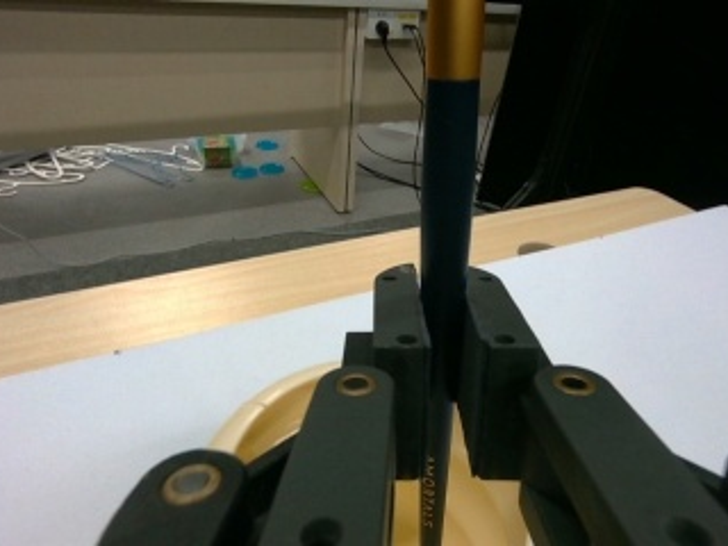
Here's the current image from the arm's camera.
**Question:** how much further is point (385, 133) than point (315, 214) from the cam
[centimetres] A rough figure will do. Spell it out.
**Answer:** sixty-six centimetres

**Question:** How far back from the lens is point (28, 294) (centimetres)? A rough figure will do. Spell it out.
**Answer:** one hundred thirty-six centimetres

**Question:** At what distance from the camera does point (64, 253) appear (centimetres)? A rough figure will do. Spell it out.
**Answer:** one hundred fifty-two centimetres

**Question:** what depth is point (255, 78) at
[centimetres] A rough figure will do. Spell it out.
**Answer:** one hundred forty-eight centimetres

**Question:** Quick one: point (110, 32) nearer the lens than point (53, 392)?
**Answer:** no

